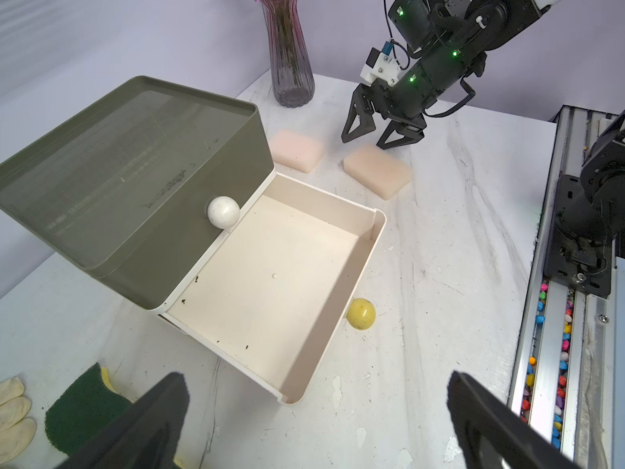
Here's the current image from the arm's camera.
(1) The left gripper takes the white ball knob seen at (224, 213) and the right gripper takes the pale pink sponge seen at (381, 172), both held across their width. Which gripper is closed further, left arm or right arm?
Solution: left arm
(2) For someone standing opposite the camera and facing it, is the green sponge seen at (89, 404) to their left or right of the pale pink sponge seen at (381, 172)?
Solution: right
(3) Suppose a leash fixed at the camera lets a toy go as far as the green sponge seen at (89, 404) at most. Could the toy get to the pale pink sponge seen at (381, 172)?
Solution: no
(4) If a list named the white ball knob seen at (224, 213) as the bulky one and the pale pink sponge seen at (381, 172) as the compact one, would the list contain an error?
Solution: yes
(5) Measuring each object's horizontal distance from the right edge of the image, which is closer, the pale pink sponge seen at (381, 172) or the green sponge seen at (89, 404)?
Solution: the pale pink sponge
